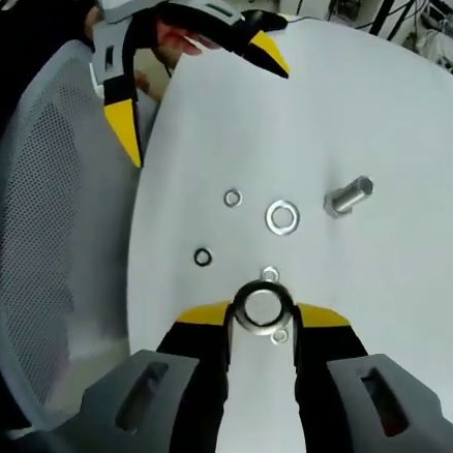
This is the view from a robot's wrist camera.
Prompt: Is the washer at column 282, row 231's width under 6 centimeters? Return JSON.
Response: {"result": true}

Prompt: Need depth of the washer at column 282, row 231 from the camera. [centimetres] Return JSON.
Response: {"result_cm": 22}

